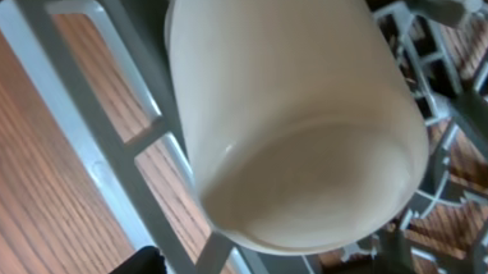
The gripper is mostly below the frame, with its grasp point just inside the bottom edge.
* **finger-to-white cup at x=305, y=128 gap:** 1.3 in
